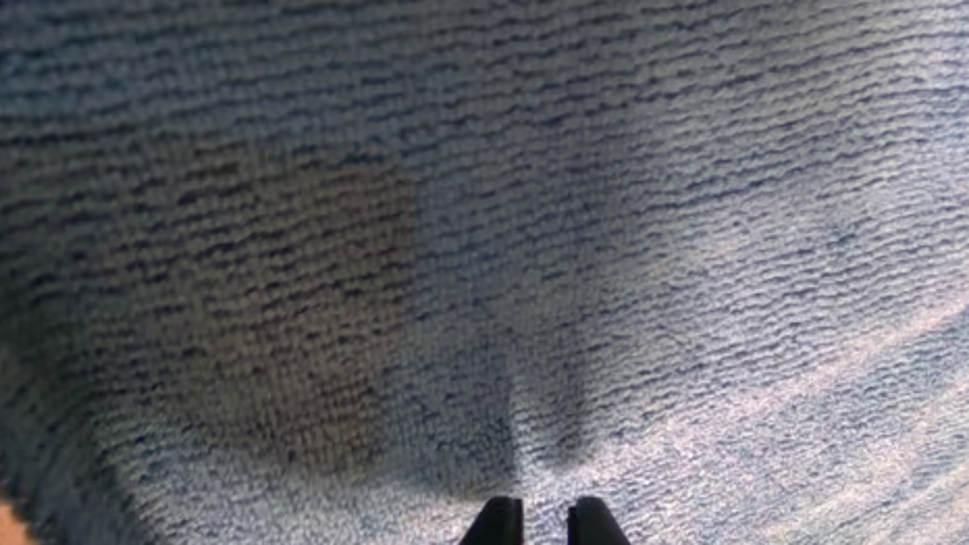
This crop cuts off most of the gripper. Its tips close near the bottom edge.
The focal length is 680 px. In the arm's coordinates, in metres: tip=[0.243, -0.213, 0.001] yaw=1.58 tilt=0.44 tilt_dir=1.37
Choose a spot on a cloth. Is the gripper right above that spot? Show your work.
Cloth: pixel (402, 215)
Going straight down, the gripper lands at: (510, 492)
Offset right in the picture: about -0.012 m
Offset up in the picture: about 0.046 m
Picture right, in the arm's axes = (cos(yaw), sin(yaw)) = (cos(1.58), sin(1.58)) = (-0.009, 1.000)
Picture up, in the arm's axes = (-sin(yaw), cos(yaw)) = (-1.000, -0.009)
Move = offset right * picture right + offset up * picture up = -0.012 * (-0.009, 1.000) + 0.046 * (-1.000, -0.009) = (-0.046, -0.012) m
Goal = tip + move = (0.243, -0.213) + (-0.046, -0.012) = (0.197, -0.225) m
Distance to move = sqrt((-0.046)^2 + (-0.012)^2) = 0.048 m
Lined up (within 0.02 m)? 0.048 >= 0.02, so no
